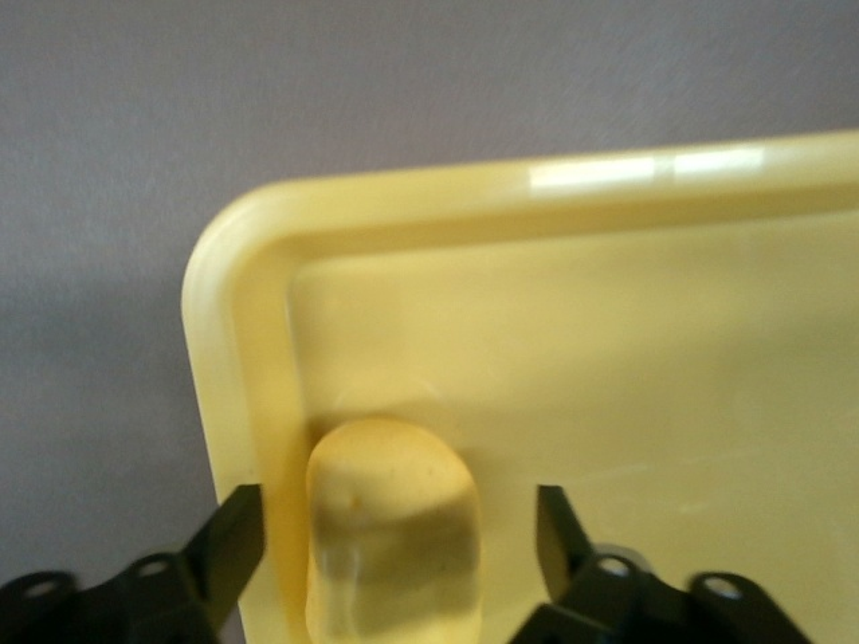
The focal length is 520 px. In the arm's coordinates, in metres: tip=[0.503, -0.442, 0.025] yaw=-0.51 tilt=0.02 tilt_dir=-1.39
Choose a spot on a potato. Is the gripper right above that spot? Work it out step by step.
Potato: at (391, 526)
Going straight down, the gripper lands at: (401, 522)
Gap right in the picture ≈ -0.003 m
Gap up in the picture ≈ -0.001 m
Picture right, in the arm's axes = (cos(yaw), sin(yaw)) = (cos(-0.51), sin(-0.51)) = (0.873, -0.488)
Picture up, in the arm's axes = (-sin(yaw), cos(yaw)) = (0.488, 0.873)
Move = gap right × picture right + gap up × picture up = -0.003 × (0.873, -0.488) + (-0.001) × (0.488, 0.873) = (-0.003, 0.001) m
Target = tip + move = (0.503, -0.442) + (-0.003, 0.001) = (0.500, -0.441) m
Distance to move = √((-0.003)² + 0.001²) = 0.003 m
Lined up (within 0.02 m)? 0.003 < 0.02, so yes
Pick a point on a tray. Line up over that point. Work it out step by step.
Tray: at (564, 196)
Going straight down, the gripper lands at: (401, 522)
Gap right in the picture ≈ 0.054 m
Gap up in the picture ≈ 0.102 m
Picture right, in the arm's axes = (cos(yaw), sin(yaw)) = (cos(-0.51), sin(-0.51)) = (0.873, -0.488)
Picture up, in the arm's axes = (-sin(yaw), cos(yaw)) = (0.488, 0.873)
Move = gap right × picture right + gap up × picture up = 0.054 × (0.873, -0.488) + 0.102 × (0.488, 0.873) = (0.097, 0.063) m
Target = tip + move = (0.503, -0.442) + (0.097, 0.063) = (0.600, -0.379) m
Distance to move = √(0.097² + 0.063²) = 0.116 m
Lined up to begin with (within 0.02 m)? 0.116 ≥ 0.02, so no
